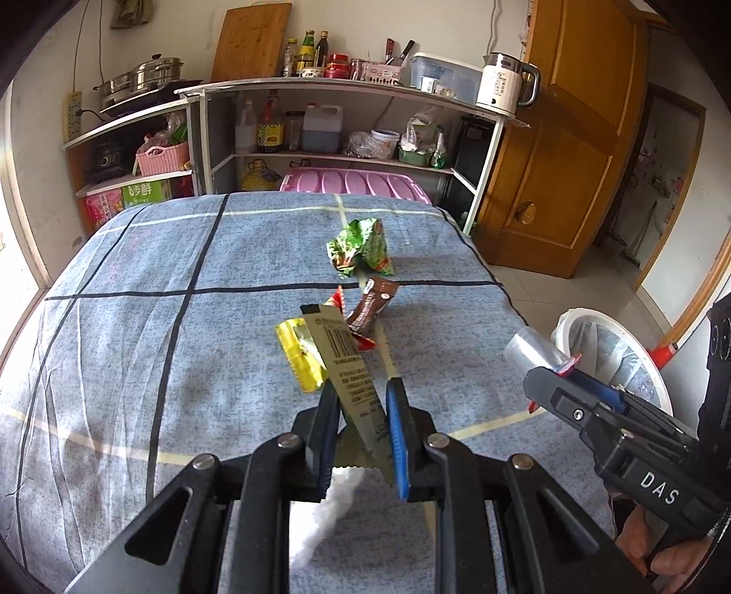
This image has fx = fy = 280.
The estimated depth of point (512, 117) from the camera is 26.5 inches.
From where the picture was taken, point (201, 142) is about 27.8 inches away.
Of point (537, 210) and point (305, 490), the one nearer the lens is point (305, 490).
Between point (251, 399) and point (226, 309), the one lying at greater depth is point (226, 309).
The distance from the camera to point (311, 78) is 23.6 inches.
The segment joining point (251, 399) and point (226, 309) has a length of 3.6 inches.
